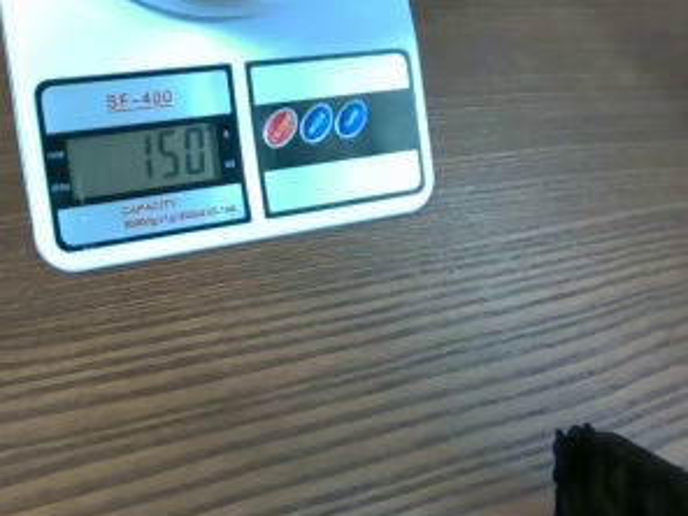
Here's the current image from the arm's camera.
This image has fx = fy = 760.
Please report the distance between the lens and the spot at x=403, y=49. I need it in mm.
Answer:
289 millimetres, roughly.
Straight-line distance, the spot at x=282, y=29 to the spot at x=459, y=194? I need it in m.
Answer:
Somewhere around 0.105 metres.
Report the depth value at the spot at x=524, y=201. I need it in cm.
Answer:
It's about 33.7 centimetres away.
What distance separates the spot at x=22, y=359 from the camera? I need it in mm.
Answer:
It's about 239 millimetres away.
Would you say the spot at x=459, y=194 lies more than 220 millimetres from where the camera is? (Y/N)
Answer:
Y.
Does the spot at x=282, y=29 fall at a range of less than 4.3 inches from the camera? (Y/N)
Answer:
N.
